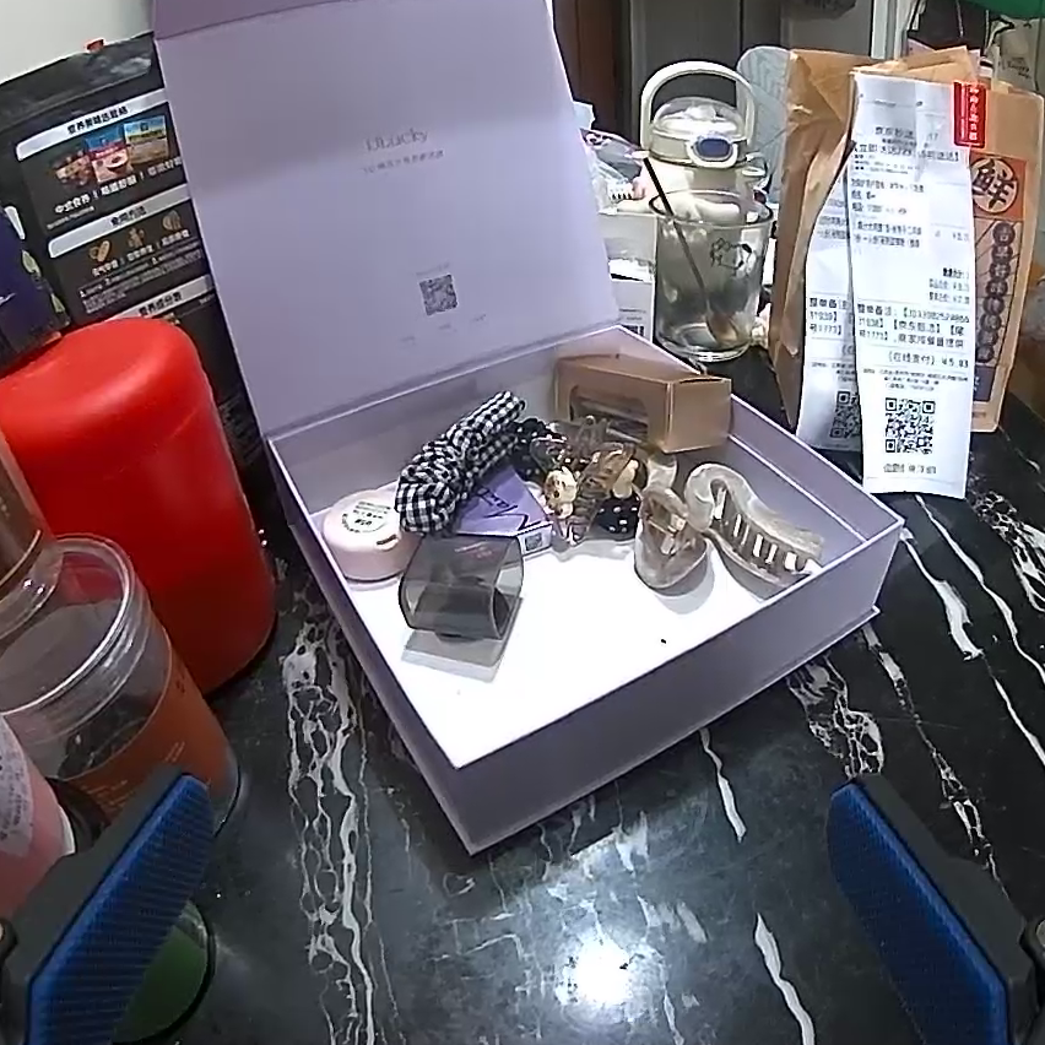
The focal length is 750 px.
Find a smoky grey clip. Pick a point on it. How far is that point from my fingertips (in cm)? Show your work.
Where the fingertips would meet: pixel (510, 754), depth ≈ 13.1 cm
Smoky grey clip: pixel (461, 590), depth ≈ 31.3 cm
Forward = object depth - fingertip depth = 31.3 - 13.1 = 18.2 cm
Right of the fingertips ≈ -2.0 cm
Down from the fingertips ≈ -2.1 cm
Total distance = sqrt(forward^2 + right^2 + down^2) = sqrt(18.2^2 + (-2.0)^2 + (-2.1)^2) = 18.4 cm
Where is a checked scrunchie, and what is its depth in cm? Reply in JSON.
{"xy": [447, 450], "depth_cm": 35.6}
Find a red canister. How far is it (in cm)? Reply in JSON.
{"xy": [124, 489], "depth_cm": 24.5}
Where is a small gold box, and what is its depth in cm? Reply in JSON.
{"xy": [645, 402], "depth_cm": 37.2}
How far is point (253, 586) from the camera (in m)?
0.322
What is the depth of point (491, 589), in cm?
31.1
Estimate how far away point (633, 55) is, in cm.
319.6
